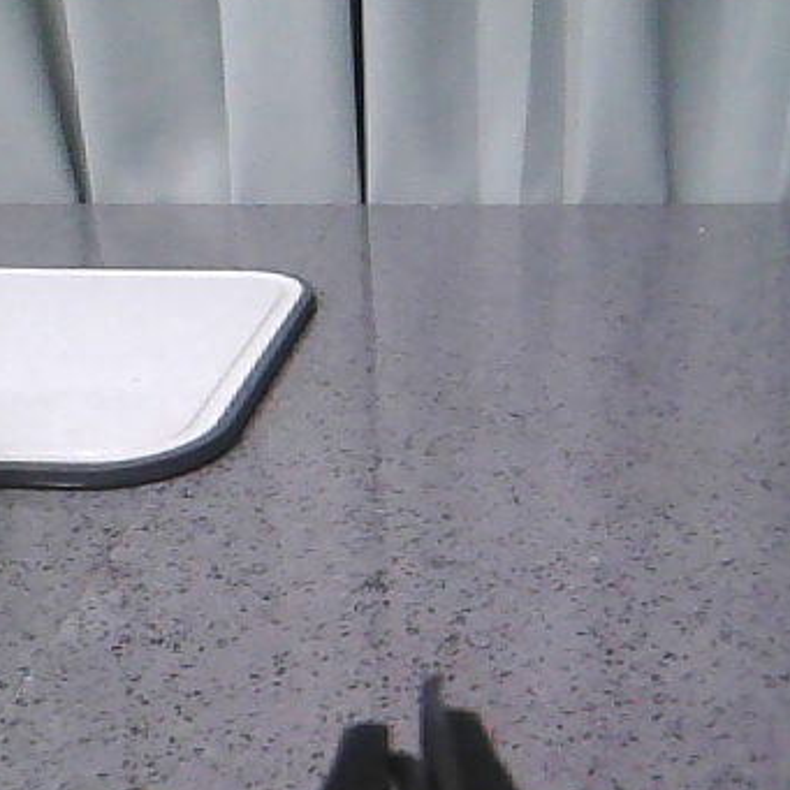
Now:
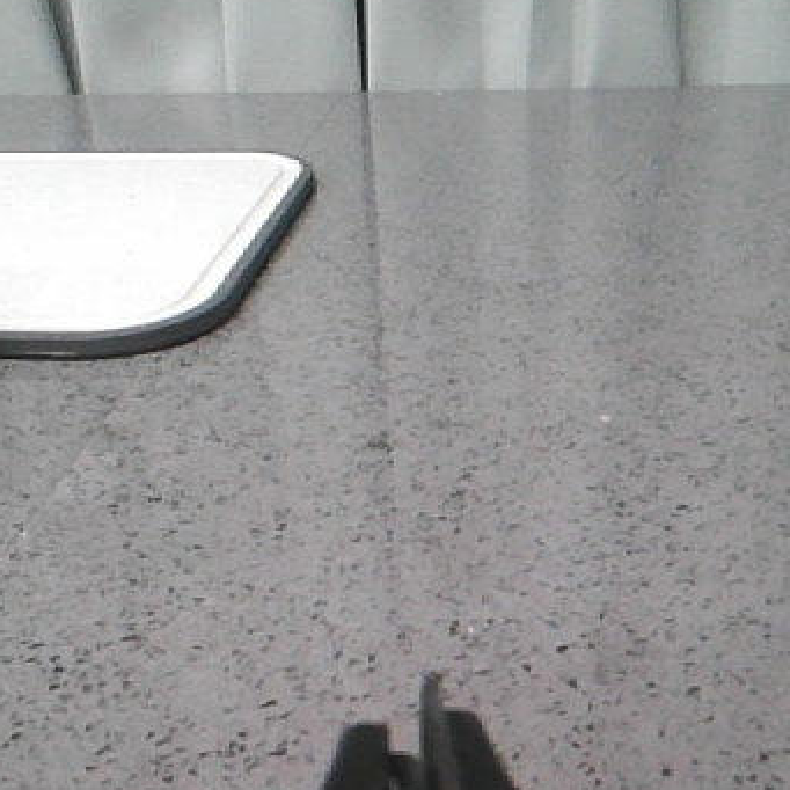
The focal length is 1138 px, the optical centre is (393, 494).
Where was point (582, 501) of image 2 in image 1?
[573, 647]
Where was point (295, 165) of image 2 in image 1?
[296, 286]
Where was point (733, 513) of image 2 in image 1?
[718, 662]
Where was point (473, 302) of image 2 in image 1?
[467, 432]
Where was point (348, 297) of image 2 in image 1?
[346, 425]
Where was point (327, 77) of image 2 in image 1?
[327, 188]
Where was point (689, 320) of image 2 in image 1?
[675, 454]
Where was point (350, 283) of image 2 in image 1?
[349, 410]
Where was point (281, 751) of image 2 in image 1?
out of view
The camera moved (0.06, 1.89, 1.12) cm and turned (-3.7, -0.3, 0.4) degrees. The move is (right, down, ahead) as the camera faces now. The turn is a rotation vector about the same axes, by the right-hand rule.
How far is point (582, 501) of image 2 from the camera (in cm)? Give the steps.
Match in image 1: (573, 647)
Lens distortion: small
With the camera's turn undone = (573, 647) rotated by (3.7, 0.3, -0.4) degrees = (579, 572)
Parallax in y = 572 − 501 = 71 px
Pixels from centre = 572 − 494 = 78 px
Depth = (focal length × move down − pixels from centre × move ahead) ÷ parallax = (1138 × 1.89 − 78 × 1.12) ÷ 71 = (2150.82 − 87.36) ÷ 71 = 2063.46 ÷ 71 = 29.1 cm
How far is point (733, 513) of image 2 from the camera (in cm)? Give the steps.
Match in image 1: (718, 662)
Lens distortion: small
With the camera's turn undone = (718, 662) rotated by (3.7, 0.3, -0.4) degrees = (723, 585)
Parallax in y = 585 − 513 = 72 px
Pixels from centre = 585 − 494 = 91 px
Depth = (focal length × move down − pixels from centre × move ahead) ÷ parallax = (1138 × 1.89 − 91 × 1.12) ÷ 72 = (2150.82 − 101.92) ÷ 72 = 2048.9 ÷ 72 = 28.5 cm
